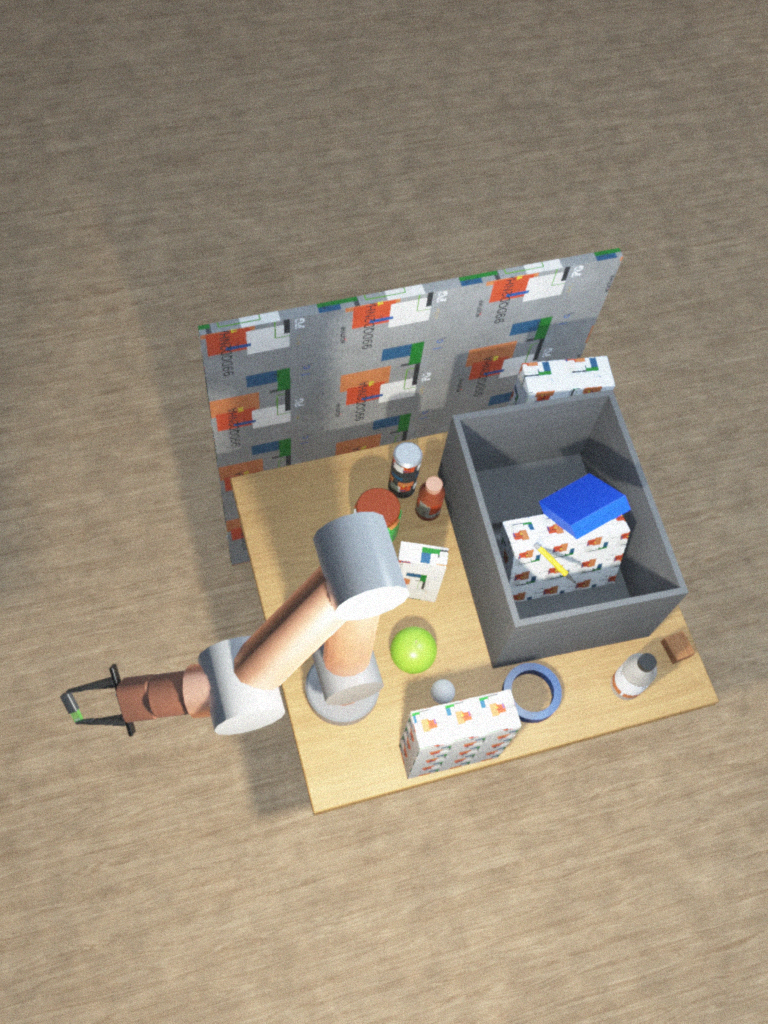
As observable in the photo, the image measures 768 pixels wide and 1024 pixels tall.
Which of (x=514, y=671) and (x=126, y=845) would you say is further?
(x=126, y=845)

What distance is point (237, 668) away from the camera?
1.433 metres

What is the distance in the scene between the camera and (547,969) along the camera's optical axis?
7.561ft

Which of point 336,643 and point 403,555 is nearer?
point 336,643

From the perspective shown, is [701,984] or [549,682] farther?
[701,984]

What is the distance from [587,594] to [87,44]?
2.544 m

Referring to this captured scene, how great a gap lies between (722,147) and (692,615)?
1625 mm

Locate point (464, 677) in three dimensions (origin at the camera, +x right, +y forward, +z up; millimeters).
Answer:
(143, 1894, -294)

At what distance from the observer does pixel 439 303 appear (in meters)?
1.888

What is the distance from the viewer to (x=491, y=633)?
1.868 meters

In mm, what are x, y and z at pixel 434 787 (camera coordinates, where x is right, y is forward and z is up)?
(116, 2457, -634)

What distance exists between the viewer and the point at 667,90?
11.495ft

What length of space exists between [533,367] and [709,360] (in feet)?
4.256

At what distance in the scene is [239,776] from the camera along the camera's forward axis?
7.989ft

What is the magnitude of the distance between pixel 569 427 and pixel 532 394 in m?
0.122

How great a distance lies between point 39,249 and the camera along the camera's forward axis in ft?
9.964

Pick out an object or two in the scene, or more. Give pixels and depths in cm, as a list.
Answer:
- pen [553, 561]: 182.0 cm
- plug [71, 706]: 151.7 cm

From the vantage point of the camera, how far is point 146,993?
2.227 meters
